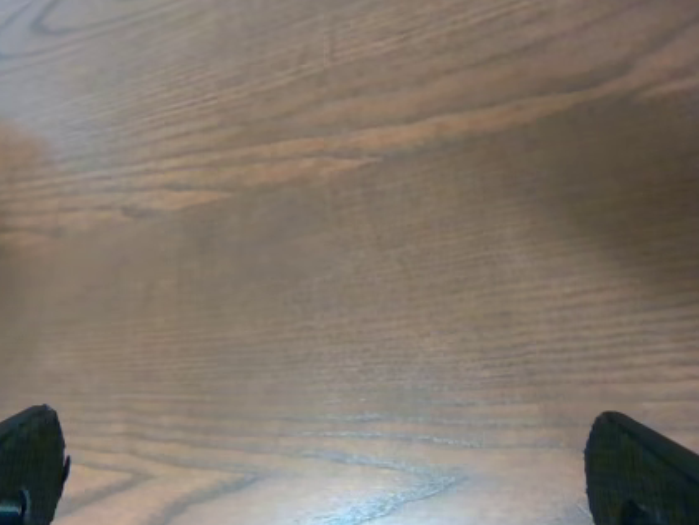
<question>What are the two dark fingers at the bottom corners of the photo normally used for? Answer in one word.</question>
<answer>Gripping</answer>
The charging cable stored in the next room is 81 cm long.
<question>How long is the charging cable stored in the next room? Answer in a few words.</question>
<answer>81 cm</answer>
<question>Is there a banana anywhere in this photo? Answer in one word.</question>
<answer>No</answer>
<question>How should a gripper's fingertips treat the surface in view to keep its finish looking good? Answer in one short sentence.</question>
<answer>They should avoid scraping or pressing hard against it.</answer>
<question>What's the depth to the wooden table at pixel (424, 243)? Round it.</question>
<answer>~30 centimeters</answer>
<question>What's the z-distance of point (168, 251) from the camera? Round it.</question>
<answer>~37 centimeters</answer>
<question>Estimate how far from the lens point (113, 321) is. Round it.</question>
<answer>~38 centimeters</answer>
